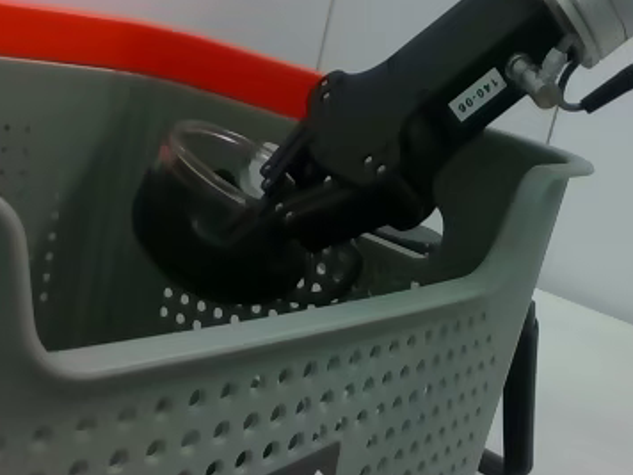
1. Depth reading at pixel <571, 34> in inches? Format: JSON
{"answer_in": 14.6}
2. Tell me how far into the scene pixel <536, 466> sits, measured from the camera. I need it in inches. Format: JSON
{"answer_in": 23.9}
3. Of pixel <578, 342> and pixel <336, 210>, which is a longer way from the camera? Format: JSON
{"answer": "pixel <578, 342>"}
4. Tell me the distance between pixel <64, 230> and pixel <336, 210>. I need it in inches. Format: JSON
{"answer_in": 7.1}
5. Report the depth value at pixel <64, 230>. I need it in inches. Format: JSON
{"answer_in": 20.7}
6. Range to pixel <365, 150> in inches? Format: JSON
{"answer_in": 15.3}
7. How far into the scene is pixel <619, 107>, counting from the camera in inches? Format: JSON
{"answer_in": 37.3}
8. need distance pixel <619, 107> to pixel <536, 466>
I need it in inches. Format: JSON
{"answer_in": 17.4}
